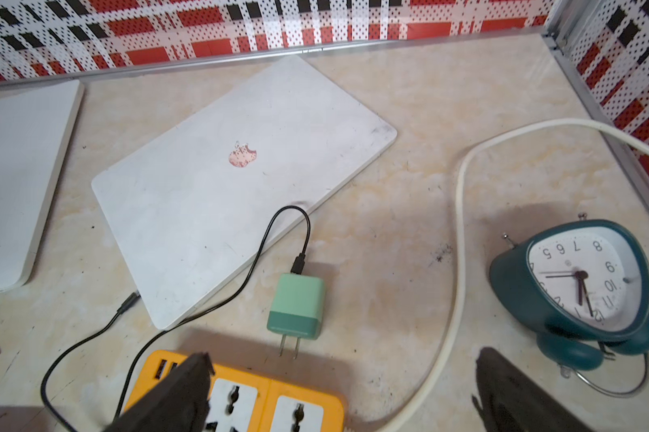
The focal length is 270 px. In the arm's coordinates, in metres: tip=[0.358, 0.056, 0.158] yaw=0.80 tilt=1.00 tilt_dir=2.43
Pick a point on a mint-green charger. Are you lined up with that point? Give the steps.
Mint-green charger: at (296, 307)
Going straight down, the gripper lands at: (354, 385)
Gap right in the picture ≈ -0.046 m
Gap up in the picture ≈ 0.052 m
Picture right, in the arm's axes = (cos(yaw), sin(yaw)) = (cos(0.80), sin(0.80)) = (0.697, 0.717)
Picture up, in the arm's axes = (-sin(yaw), cos(yaw)) = (-0.717, 0.697)
Move = gap right × picture right + gap up × picture up = -0.046 × (0.697, 0.717) + 0.052 × (-0.717, 0.697) = (-0.069, 0.003) m
Goal = tip + move = (0.358, 0.056) + (-0.069, 0.003) = (0.289, 0.059) m
Distance to move = √((-0.069)² + 0.003²) = 0.069 m
Lined up (within 0.02 m)? 0.069 ≥ 0.02, so no
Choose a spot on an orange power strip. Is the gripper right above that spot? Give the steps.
Orange power strip: at (268, 410)
Going straight down, the gripper lands at: (354, 385)
Gap right in the picture ≈ -0.060 m
Gap up in the picture ≈ -0.015 m
Picture right, in the arm's axes = (cos(yaw), sin(yaw)) = (cos(0.80), sin(0.80)) = (0.697, 0.717)
Picture up, in the arm's axes = (-sin(yaw), cos(yaw)) = (-0.717, 0.697)
Move = gap right × picture right + gap up × picture up = -0.060 × (0.697, 0.717) + (-0.015) × (-0.717, 0.697) = (-0.031, -0.053) m
Goal = tip + move = (0.358, 0.056) + (-0.031, -0.053) = (0.327, 0.003) m
Distance to move = √((-0.031)² + (-0.053)²) = 0.061 m
Lined up (within 0.02 m)? 0.061 ≥ 0.02, so no
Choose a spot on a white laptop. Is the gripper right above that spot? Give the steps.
White laptop: at (200, 200)
Going straight down, the gripper lands at: (354, 385)
Gap right in the picture ≈ -0.165 m
Gap up in the picture ≈ 0.162 m
Picture right, in the arm's axes = (cos(yaw), sin(yaw)) = (cos(0.80), sin(0.80)) = (0.697, 0.717)
Picture up, in the arm's axes = (-sin(yaw), cos(yaw)) = (-0.717, 0.697)
Move = gap right × picture right + gap up × picture up = -0.165 × (0.697, 0.717) + 0.162 × (-0.717, 0.697) = (-0.231, -0.005) m
Goal = tip + move = (0.358, 0.056) + (-0.231, -0.005) = (0.127, 0.051) m
Distance to move = √((-0.231)² + (-0.005)²) = 0.231 m
Lined up (within 0.02 m)? 0.231 ≥ 0.02, so no
